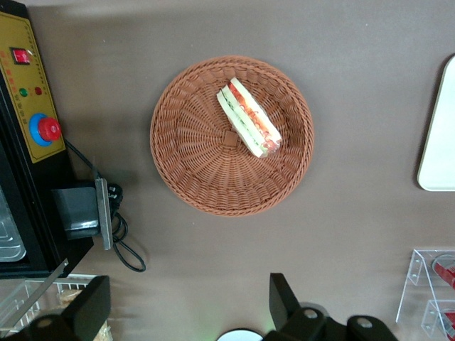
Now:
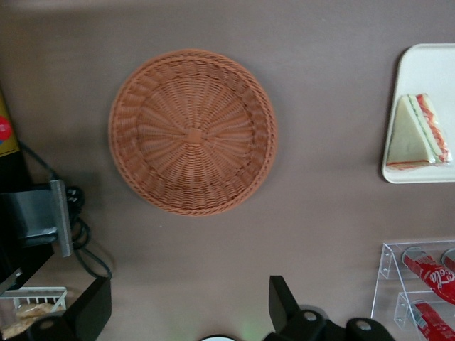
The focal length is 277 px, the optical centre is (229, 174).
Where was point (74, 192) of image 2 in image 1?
[114, 189]
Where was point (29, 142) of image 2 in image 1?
[74, 141]
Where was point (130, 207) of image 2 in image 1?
[165, 204]
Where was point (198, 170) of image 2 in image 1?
[233, 171]
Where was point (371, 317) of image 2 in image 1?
[397, 321]
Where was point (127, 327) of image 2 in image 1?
[158, 316]
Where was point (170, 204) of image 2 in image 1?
[205, 205]
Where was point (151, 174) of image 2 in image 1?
[187, 174]
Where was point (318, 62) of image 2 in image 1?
[357, 67]
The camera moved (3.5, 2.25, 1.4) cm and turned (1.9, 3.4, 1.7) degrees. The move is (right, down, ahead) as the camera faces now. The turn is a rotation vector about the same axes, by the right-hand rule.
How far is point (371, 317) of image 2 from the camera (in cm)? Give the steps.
Match in image 1: (397, 321)
Lens distortion: small
Corrected for the turn = (397, 321) rotated by (-1.9, -3.4, -1.7) degrees = (382, 323)
Shift in x = 382 - 371 = 11 px
Pixels from centre = 382 - 229 = 153 px
Depth = (focal length × move right - pixels from centre × move ahead) / shift = (277 × 3.5 - 153 × 1.4) / 11 = (969.5 - 214.2) / 11 = 755.3 / 11 = 68.7 cm
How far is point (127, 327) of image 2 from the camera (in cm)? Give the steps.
Match in image 1: (158, 316)
Lens distortion: small
Corrected for the turn = (158, 316) rotated by (-1.9, -3.4, -1.7) degrees = (143, 333)
Shift in x = 143 - 127 = 16 px
Pixels from centre = 143 - 229 = -86 px
Depth = (focal length × move right - pixels from centre × move ahead) / shift = (277 × 3.5 - (-86) × 1.4) / 16 = (969.5 - (-120.4)) / 16 = 1089.9 / 16 = 68.1 cm
